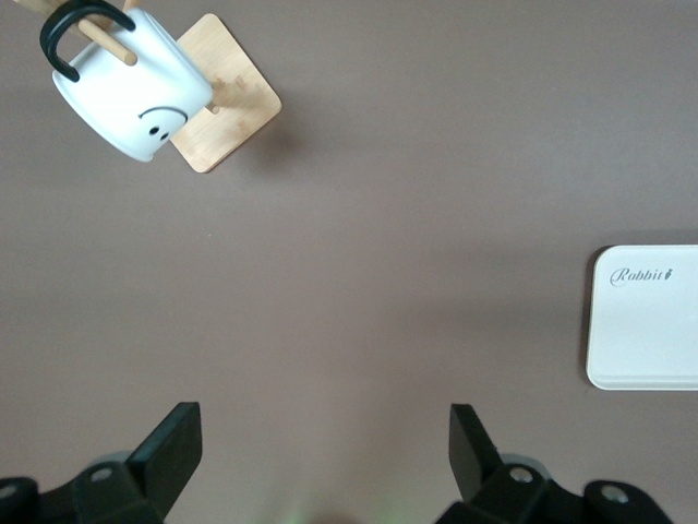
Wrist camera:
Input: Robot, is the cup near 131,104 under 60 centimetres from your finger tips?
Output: Yes
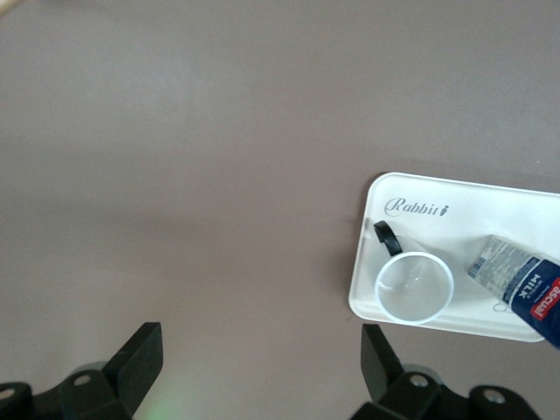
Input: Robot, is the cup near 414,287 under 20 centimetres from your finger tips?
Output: No
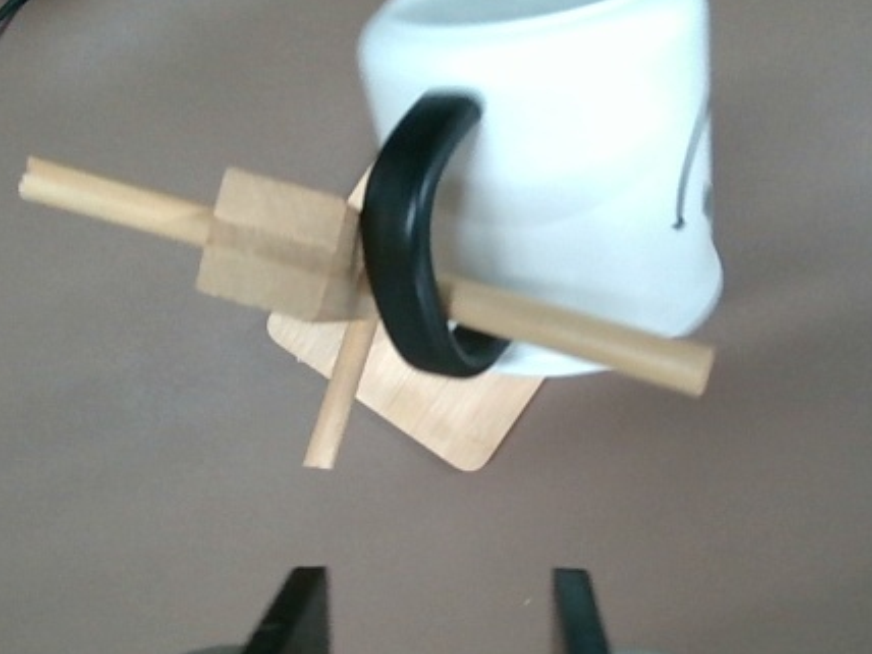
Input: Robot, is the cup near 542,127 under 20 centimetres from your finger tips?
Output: Yes
